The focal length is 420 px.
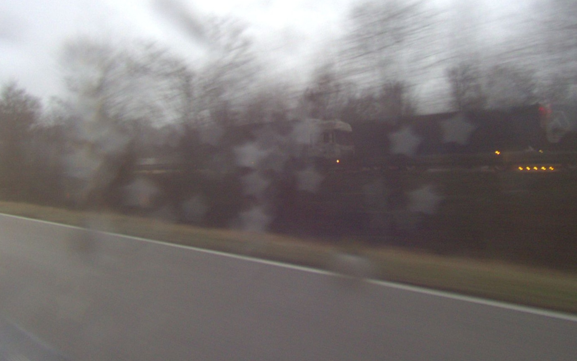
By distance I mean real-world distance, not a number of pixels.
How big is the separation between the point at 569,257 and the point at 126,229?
1013 cm

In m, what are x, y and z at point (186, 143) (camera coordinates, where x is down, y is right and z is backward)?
(-1.39, -3.88, -15.81)

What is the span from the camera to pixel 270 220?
1223 centimetres

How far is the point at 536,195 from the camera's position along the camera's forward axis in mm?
8177

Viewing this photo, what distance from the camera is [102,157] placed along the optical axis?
20467mm

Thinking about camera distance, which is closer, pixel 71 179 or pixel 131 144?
pixel 131 144

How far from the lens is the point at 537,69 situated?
10.8m

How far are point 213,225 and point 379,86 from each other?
6779 millimetres

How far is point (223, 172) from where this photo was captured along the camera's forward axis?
14.3m

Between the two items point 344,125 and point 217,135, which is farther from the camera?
point 217,135

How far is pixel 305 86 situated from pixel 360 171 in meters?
3.83

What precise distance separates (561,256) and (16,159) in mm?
30406

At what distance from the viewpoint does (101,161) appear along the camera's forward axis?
2011 centimetres

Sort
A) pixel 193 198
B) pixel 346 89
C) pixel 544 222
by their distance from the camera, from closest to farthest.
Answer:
pixel 544 222, pixel 346 89, pixel 193 198

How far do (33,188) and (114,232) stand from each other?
18.7 m

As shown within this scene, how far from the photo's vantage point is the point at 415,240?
33.0ft

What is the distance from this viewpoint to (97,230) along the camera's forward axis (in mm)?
11066

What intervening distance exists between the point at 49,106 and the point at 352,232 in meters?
28.1

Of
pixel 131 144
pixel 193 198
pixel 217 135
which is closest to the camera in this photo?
pixel 193 198

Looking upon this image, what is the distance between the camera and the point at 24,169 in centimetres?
2707

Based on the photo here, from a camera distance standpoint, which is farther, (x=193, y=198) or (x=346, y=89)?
(x=193, y=198)

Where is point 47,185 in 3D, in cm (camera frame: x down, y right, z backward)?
(30, -1366, -2345)

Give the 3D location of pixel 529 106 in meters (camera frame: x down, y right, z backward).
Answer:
(-1.44, 4.87, -8.53)
